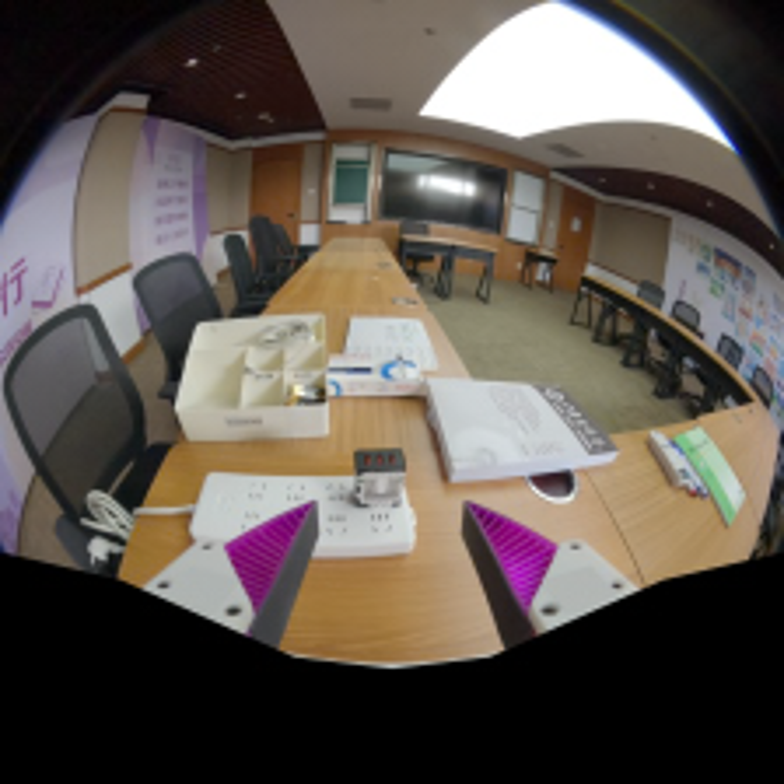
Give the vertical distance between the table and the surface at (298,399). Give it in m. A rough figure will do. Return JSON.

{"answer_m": 0.05}

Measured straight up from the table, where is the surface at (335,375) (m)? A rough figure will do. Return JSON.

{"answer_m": 0.03}

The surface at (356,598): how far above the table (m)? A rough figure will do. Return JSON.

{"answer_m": 0.00}

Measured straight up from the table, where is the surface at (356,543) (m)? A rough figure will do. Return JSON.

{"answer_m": 0.03}

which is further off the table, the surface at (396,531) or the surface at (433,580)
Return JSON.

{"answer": "surface at (396,531)"}

